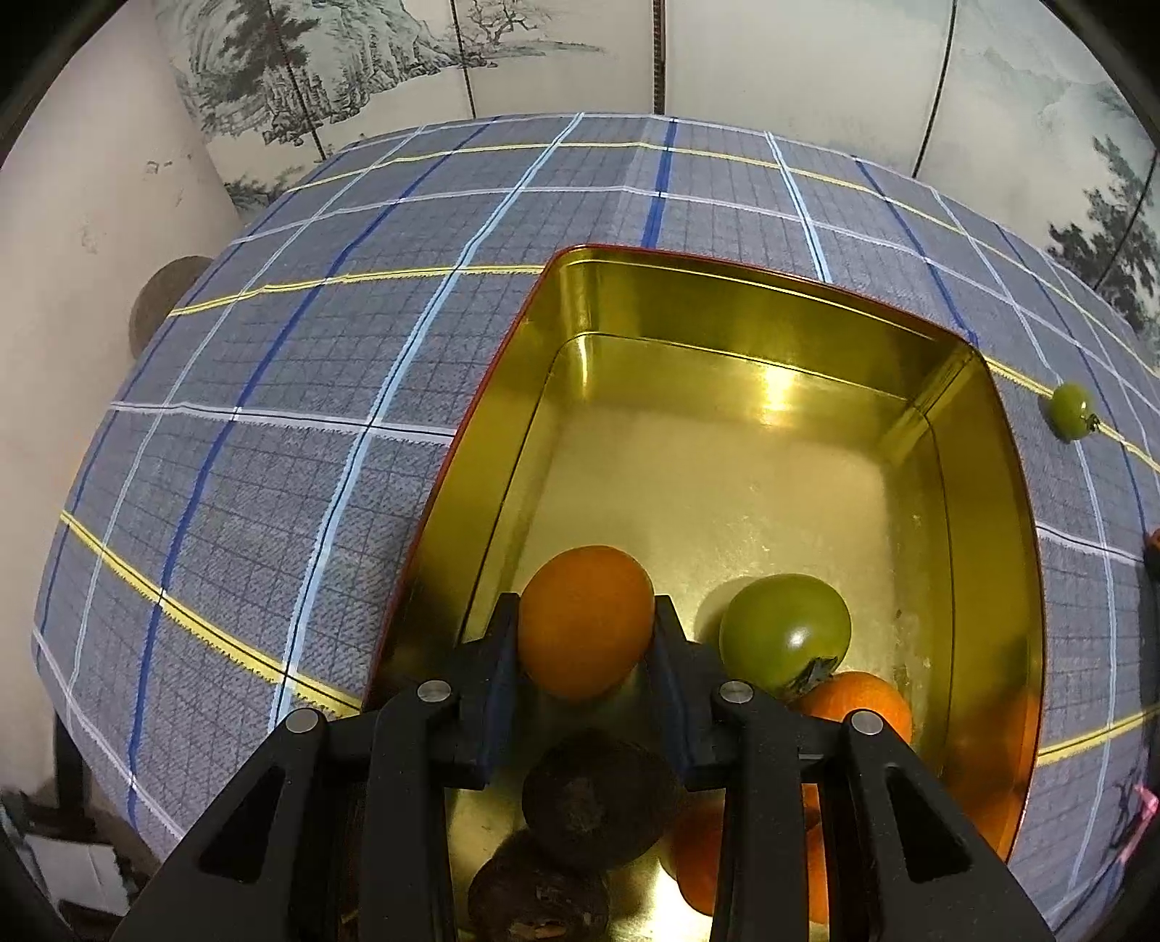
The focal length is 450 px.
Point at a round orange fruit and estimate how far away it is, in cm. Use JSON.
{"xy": [587, 621], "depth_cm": 10.0}
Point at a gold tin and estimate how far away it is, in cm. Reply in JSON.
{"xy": [732, 319], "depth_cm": 15.9}
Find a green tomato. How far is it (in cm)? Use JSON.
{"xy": [785, 635], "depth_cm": 9.9}
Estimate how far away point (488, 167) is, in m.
0.300
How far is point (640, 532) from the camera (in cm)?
14.7
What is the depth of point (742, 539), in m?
0.144
